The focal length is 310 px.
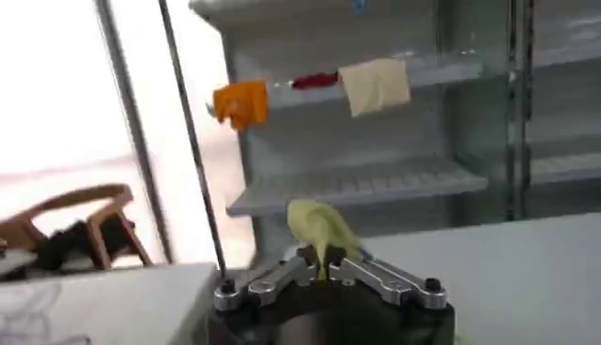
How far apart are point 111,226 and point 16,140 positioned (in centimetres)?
90.6

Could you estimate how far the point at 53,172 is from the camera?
72.35 inches

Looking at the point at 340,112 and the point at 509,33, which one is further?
the point at 340,112

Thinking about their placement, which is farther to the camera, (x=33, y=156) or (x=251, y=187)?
(x=33, y=156)

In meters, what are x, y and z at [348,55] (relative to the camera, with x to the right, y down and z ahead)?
(0.204, -0.521, 1.333)

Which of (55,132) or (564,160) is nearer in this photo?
(564,160)

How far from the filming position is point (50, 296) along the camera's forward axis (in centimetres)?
55.7

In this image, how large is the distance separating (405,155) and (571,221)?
843 mm

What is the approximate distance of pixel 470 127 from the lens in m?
1.094

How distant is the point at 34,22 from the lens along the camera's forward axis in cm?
163.5

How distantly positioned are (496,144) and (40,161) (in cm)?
232.3

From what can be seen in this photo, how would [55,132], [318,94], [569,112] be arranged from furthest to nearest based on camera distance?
[55,132]
[569,112]
[318,94]

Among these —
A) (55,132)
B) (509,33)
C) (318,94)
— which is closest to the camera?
(509,33)

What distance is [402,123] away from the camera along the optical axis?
1330 mm

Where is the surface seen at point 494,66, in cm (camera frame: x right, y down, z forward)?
(55.9, -32.0, 89.0)

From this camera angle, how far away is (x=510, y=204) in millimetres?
914

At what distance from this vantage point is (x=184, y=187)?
5.757 feet

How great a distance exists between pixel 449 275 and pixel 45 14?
219.2cm

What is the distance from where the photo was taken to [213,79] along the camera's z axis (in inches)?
60.08

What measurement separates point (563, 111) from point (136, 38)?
6.617 ft

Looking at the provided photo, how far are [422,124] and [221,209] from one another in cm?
108.6

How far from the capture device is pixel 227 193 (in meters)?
1.652

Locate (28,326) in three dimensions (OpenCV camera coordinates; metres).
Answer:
(-0.424, 0.234, 0.481)
